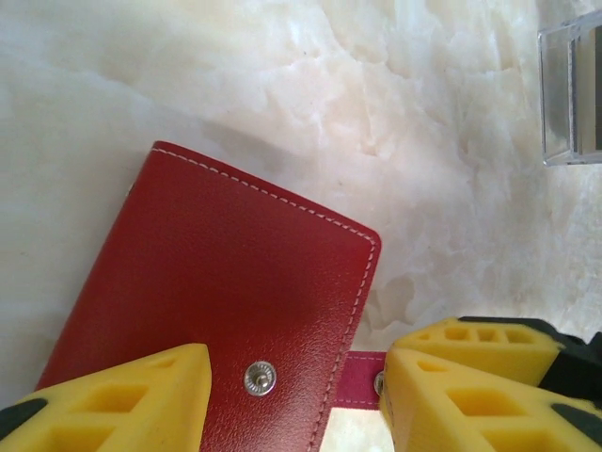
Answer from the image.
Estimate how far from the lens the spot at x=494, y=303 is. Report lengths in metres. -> 0.261 m
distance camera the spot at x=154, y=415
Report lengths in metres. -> 0.060 m
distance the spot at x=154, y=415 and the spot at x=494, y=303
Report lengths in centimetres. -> 26.1 cm
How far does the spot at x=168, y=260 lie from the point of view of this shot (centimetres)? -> 9.6 cm
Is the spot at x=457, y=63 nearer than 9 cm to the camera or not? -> no
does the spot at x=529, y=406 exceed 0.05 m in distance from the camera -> yes
